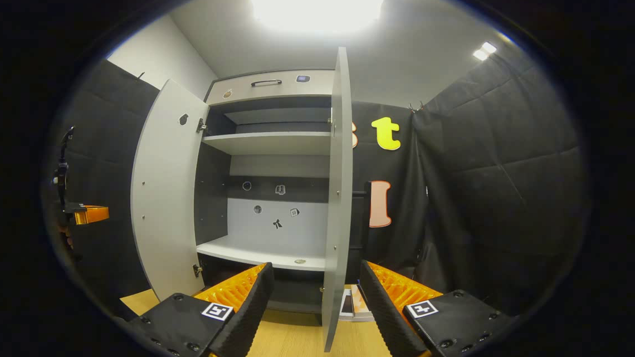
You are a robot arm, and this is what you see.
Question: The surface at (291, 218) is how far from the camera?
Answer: The depth is 51 centimetres.

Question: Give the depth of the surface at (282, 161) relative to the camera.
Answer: I'd say 54 centimetres.

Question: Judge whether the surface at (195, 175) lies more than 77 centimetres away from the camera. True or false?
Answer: False.

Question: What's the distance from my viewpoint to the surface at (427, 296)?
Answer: Roughly 7 centimetres from the viewpoint.

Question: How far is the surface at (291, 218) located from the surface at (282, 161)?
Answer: It's about 20 centimetres.

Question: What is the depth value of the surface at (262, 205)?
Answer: 53 centimetres or so.

